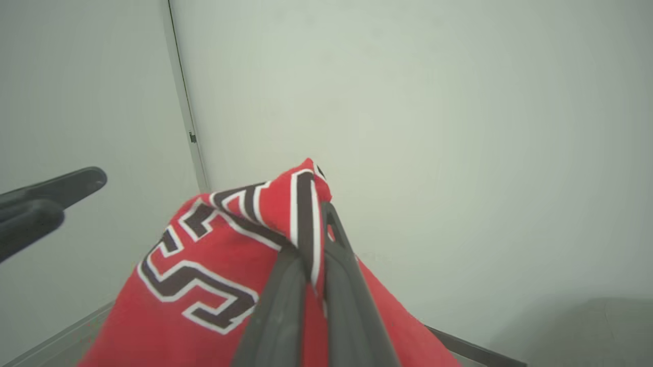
I'm checking: pixel <586, 184> further than 0.3 meters from the camera?
(1) Yes (2) No
1

what is distance of the plain pale wall seen at <458, 102> to the camera
(1) 0.426 meters (2) 0.276 meters
1

how about pixel <454, 210>, is it farther than 1 meter from the camera
(1) No (2) Yes
1

please estimate depth for pixel <98, 132>
(1) 0.073 meters (2) 0.300 meters (3) 0.148 meters (4) 0.609 meters
4

What is the distance between the camera and pixel <427, 140>?
(1) 0.283 meters (2) 0.478 meters
2

How far is pixel <265, 97> from where the picture was taken?
(1) 0.360 meters (2) 0.666 meters
2

